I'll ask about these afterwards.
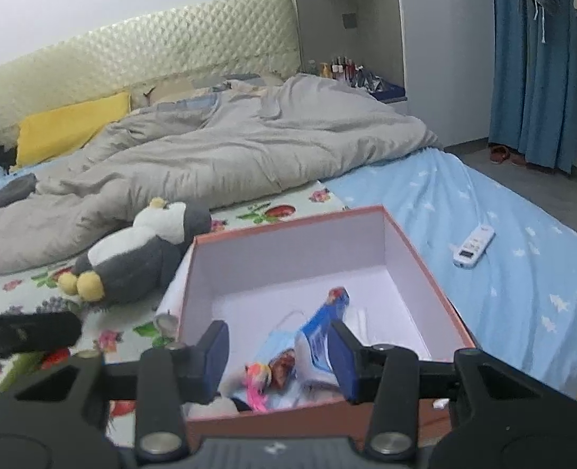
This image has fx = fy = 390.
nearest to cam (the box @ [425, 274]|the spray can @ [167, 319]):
The box
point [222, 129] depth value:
1112 mm
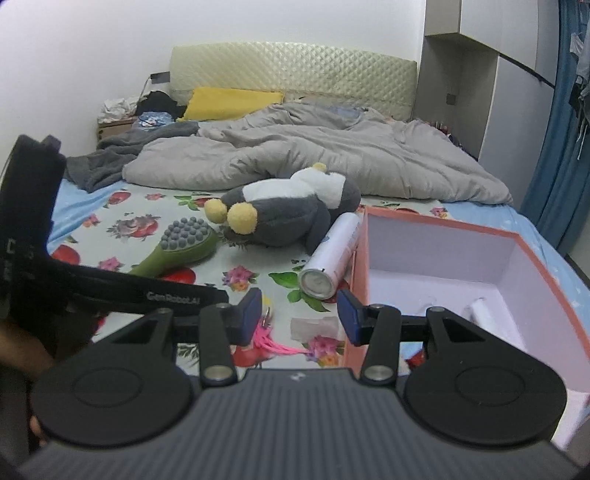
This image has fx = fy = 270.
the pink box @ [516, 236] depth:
381 mm
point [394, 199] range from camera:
729 mm
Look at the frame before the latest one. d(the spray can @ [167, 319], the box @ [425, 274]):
377 mm
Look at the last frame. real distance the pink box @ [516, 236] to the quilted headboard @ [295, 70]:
1779 mm
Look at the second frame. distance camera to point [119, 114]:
1474 mm
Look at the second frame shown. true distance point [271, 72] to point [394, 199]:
1472 mm
